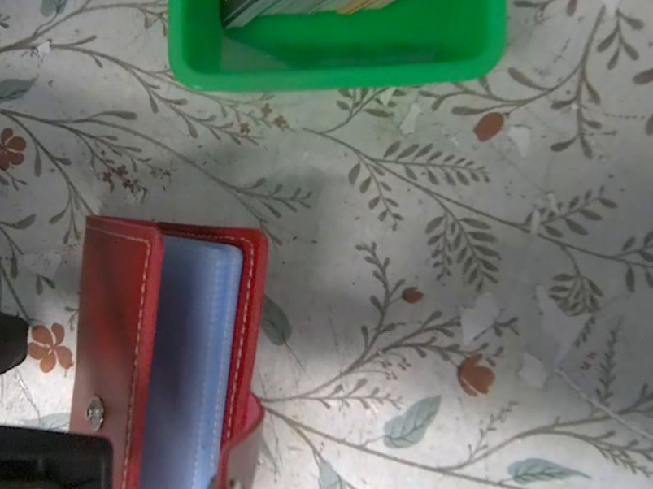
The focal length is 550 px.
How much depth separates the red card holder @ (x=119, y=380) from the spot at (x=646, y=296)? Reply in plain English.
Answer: Relative to the camera, the spot at (x=646, y=296) is deeper than the red card holder @ (x=119, y=380) by 2.4 inches.
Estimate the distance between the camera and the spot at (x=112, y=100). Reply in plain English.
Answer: The camera's distance to the spot at (x=112, y=100) comes out to 7.7 inches.
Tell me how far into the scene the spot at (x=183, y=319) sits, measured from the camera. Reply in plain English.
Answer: By my estimate, the spot at (x=183, y=319) is 5.8 inches from the camera.
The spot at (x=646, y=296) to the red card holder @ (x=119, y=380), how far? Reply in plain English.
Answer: Measured in 3D, the distance from the spot at (x=646, y=296) to the red card holder @ (x=119, y=380) is 6.7 inches.
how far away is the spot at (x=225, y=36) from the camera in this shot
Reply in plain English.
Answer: The depth of the spot at (x=225, y=36) is 7.6 inches.
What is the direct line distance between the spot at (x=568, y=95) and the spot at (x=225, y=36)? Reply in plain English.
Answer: The Euclidean distance from the spot at (x=568, y=95) to the spot at (x=225, y=36) measures 4.7 inches.
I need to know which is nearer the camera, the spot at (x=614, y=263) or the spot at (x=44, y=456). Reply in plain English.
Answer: Of the two, the spot at (x=614, y=263) and the spot at (x=44, y=456), the one nearest the camera is the spot at (x=44, y=456).
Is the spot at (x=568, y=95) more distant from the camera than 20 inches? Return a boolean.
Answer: False
